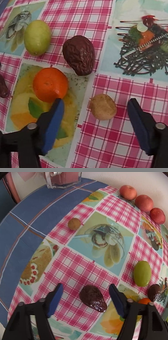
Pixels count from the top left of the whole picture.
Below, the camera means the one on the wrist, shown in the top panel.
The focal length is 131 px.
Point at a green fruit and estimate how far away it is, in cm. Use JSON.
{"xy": [37, 38], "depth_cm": 14.6}
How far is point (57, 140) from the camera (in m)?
0.130
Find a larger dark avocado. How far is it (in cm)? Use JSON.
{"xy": [79, 55], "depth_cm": 12.8}
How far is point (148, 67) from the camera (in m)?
0.132
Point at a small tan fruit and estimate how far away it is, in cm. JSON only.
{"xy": [103, 106], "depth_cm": 11.2}
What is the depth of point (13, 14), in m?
0.236
